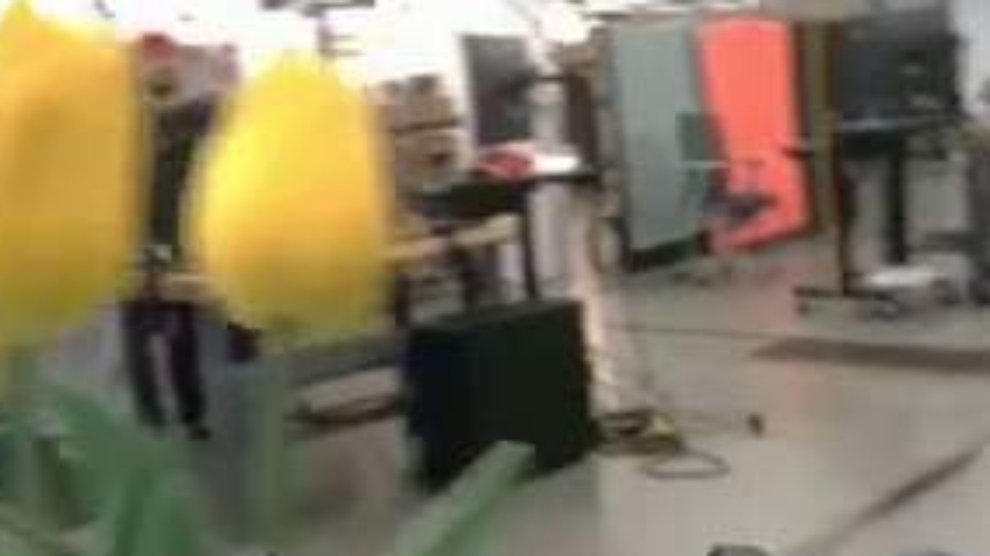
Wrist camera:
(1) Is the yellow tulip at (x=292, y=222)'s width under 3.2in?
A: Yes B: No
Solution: A
